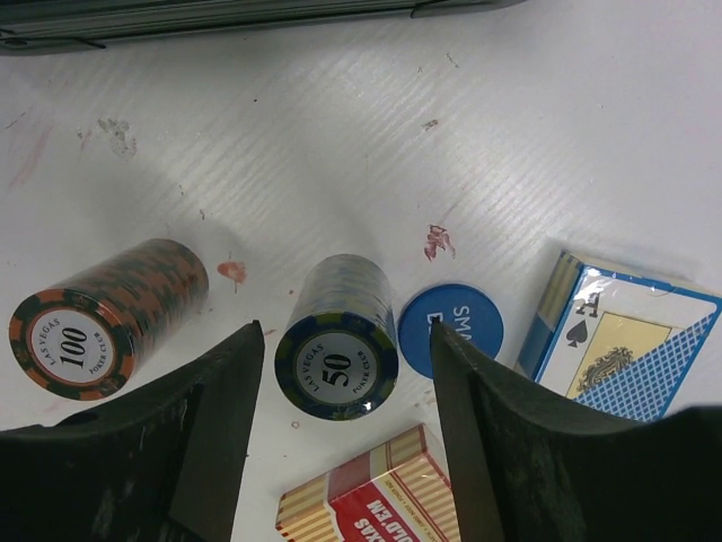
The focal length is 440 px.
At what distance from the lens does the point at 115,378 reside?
14.3 cm

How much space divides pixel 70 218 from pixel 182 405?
15.4 cm

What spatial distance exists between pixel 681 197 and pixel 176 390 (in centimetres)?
20.9

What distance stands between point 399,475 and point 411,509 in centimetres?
2.2

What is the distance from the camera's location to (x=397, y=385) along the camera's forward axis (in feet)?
0.722

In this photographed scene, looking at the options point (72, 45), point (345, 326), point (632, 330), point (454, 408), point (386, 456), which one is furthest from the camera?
point (386, 456)

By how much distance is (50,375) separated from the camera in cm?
14.3

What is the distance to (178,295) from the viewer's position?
0.174 meters

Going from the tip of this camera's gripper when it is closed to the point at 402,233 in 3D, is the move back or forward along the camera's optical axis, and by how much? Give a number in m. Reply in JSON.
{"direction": "forward", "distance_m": 0.046}

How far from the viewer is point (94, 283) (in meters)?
0.142

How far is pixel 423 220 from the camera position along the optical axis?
7.60 inches

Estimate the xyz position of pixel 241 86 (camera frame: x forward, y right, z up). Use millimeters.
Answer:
(176, -49, 75)

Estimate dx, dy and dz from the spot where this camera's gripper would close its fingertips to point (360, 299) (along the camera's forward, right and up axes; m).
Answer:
(0.001, 0.005, 0.011)

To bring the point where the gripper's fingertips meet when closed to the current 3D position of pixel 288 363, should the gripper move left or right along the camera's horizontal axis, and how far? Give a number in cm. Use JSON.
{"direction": "left", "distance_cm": 1.8}

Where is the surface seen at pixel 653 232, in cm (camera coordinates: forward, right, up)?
(19.4, 12.8, 1.8)

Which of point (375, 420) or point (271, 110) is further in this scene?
point (375, 420)

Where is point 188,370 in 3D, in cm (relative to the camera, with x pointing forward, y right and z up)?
(10.1, -4.0, -2.2)

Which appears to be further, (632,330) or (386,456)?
(386,456)

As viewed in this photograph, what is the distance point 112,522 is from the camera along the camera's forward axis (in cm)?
6.3

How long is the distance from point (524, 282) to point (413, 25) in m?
0.118

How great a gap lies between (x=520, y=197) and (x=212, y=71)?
136 mm

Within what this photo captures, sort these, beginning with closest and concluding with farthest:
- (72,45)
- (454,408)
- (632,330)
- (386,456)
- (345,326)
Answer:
(454,408), (345,326), (72,45), (632,330), (386,456)

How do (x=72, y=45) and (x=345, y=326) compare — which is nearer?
(x=345, y=326)

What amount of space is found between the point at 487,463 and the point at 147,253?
153mm

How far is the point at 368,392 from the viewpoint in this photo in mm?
144

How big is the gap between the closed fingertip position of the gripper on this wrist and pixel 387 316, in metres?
0.016

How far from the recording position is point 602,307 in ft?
0.602
